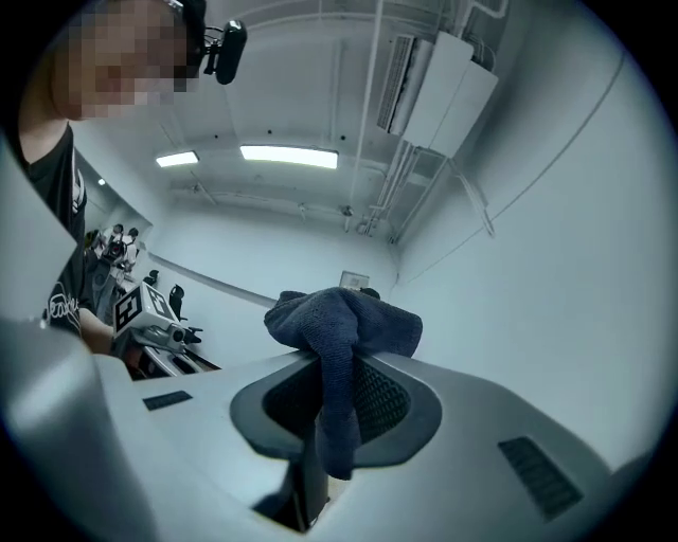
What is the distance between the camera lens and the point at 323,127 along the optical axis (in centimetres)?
162.7

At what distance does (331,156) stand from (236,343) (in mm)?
2974

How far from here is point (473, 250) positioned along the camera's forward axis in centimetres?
103.5

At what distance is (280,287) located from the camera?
2.546 metres

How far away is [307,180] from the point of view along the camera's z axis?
7.858 feet

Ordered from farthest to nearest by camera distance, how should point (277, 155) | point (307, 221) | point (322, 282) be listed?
point (307, 221), point (322, 282), point (277, 155)

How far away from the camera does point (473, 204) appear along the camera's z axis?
1.070m

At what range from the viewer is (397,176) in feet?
5.741

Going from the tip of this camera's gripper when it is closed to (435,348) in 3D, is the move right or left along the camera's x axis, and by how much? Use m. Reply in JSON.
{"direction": "right", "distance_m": 0.887}

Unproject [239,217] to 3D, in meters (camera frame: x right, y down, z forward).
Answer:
(-2.011, -1.099, 2.929)

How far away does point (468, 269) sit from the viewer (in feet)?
3.453

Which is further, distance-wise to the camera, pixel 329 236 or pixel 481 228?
pixel 329 236

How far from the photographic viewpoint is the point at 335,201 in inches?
101.98

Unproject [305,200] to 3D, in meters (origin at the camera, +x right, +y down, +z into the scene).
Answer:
(-0.535, -1.195, 2.572)

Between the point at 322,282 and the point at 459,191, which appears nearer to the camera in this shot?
the point at 459,191

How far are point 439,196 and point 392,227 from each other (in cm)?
99.7

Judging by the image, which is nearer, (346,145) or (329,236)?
(346,145)

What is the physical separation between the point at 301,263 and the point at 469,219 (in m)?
2.380

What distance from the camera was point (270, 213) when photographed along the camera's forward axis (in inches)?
117.25

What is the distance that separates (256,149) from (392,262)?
260.9 centimetres

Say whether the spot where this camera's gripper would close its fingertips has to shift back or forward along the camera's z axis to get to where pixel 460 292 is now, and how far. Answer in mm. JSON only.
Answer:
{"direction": "forward", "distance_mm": 993}

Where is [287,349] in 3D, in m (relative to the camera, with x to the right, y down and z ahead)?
(-0.764, 1.234, 2.270)

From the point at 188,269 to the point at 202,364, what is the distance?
1877 millimetres

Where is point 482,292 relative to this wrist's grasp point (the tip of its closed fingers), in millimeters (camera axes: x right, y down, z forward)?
(1005, 100, 759)

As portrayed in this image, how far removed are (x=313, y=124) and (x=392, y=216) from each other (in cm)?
182.4

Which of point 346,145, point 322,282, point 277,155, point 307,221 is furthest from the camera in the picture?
point 307,221

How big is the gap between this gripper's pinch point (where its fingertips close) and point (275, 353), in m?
2.641
